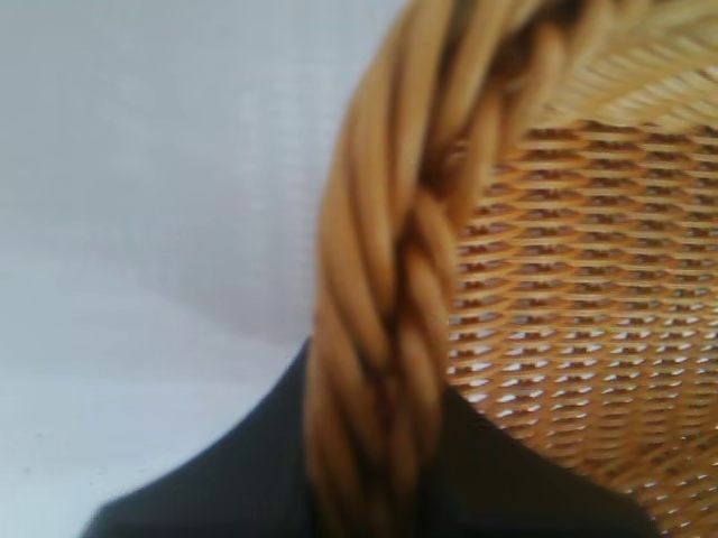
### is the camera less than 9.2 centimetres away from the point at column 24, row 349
nope

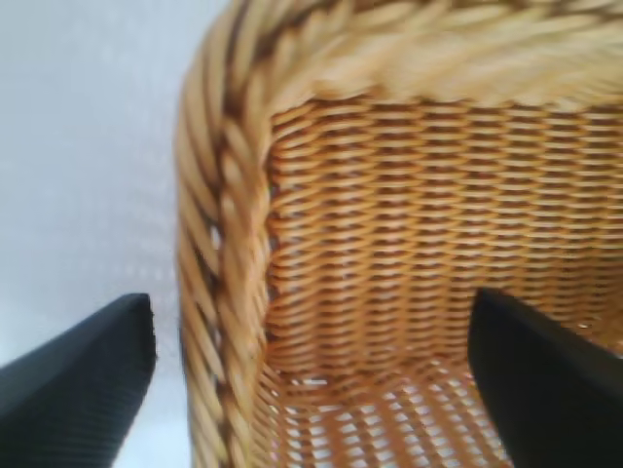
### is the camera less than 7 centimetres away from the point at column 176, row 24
nope

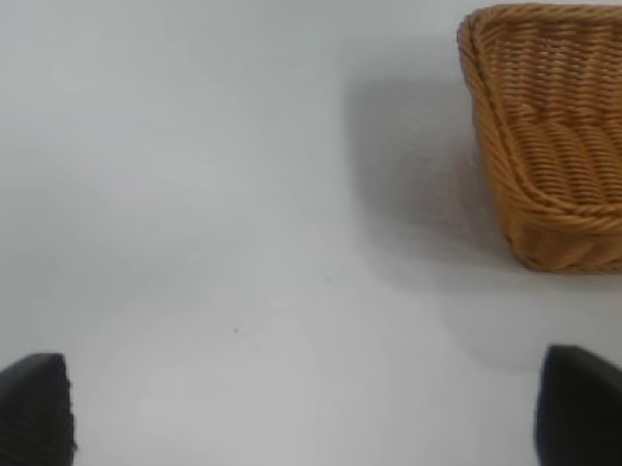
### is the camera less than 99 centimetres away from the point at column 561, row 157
yep

